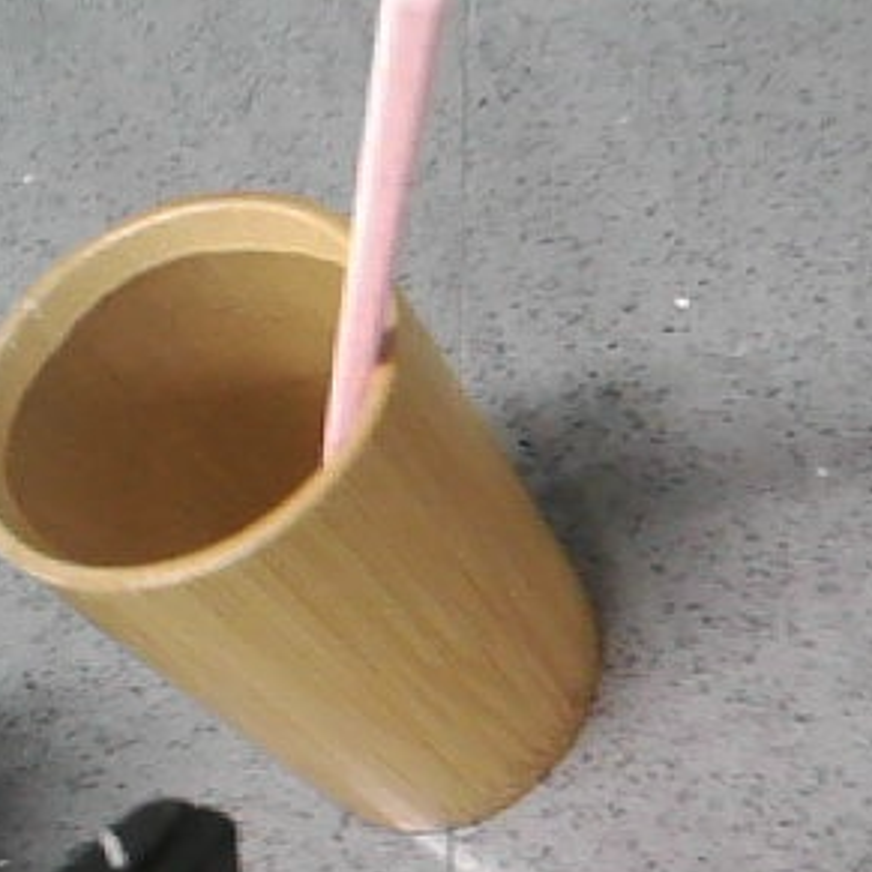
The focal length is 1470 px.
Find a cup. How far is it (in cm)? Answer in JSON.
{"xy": [373, 606], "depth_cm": 26.0}
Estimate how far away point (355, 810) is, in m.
0.34
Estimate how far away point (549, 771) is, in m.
0.34
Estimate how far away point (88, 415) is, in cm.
28.2
